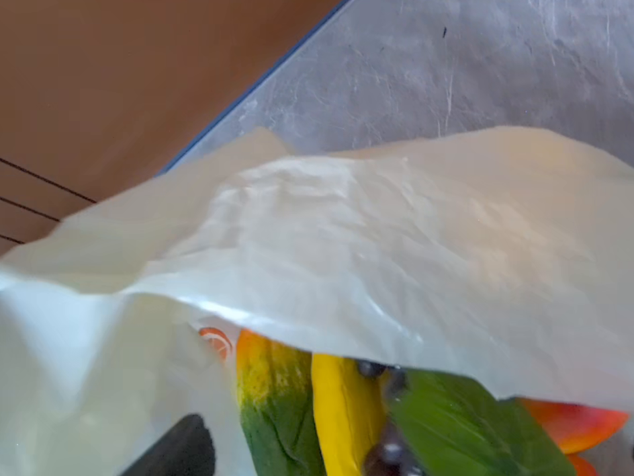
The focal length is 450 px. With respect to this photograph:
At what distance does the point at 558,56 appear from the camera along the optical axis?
33.4cm

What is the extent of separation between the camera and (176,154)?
23.05 inches

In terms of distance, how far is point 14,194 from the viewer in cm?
53.9

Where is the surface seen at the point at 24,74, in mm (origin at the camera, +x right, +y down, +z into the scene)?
(-249, -140, 464)

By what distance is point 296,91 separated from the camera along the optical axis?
472 millimetres

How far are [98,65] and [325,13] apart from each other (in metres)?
0.242

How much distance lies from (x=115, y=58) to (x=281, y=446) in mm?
380

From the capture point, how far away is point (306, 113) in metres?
0.455

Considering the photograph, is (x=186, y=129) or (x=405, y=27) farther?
(x=186, y=129)

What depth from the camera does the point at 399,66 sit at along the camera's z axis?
0.417 metres

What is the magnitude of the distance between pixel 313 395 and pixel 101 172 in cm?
38.4

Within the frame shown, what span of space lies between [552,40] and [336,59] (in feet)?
0.711

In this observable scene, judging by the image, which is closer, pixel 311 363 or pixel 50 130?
pixel 311 363

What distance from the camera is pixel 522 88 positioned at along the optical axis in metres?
0.342

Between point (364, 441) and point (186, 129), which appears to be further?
point (186, 129)

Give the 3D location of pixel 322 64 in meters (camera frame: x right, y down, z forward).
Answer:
(0.007, -0.170, 0.467)

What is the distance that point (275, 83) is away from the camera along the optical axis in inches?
19.23
